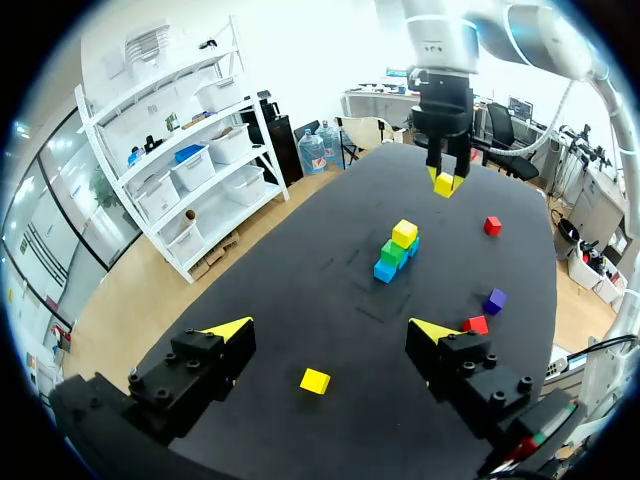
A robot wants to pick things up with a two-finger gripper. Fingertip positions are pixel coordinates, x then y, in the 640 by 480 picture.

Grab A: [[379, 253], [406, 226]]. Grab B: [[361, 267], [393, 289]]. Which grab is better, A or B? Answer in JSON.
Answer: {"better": "A", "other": "misses"}

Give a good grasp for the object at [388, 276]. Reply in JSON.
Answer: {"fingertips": [[384, 233], [417, 253]]}

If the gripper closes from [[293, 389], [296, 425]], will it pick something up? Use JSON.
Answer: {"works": false, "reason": "misses"}

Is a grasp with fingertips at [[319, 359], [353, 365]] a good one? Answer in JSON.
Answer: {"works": false, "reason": "misses"}

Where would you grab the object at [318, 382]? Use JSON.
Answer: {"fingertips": [[300, 376], [334, 387]]}

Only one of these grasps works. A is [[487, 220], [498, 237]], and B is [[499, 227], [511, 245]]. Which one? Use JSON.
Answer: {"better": "A", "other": "misses"}

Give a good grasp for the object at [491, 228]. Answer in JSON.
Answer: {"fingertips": [[481, 219], [493, 240]]}

